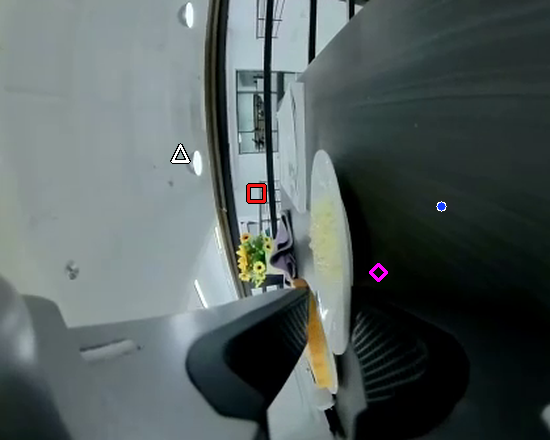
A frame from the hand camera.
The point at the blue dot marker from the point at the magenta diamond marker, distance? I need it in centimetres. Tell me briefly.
Roughly 6.4 centimeters.

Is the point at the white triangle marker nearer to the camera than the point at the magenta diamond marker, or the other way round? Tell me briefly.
I'd say the point at the magenta diamond marker.

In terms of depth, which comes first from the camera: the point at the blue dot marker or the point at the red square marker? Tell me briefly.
The point at the blue dot marker, I think.

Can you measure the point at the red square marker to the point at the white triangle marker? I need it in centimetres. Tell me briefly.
Roughly 266.2 centimeters.

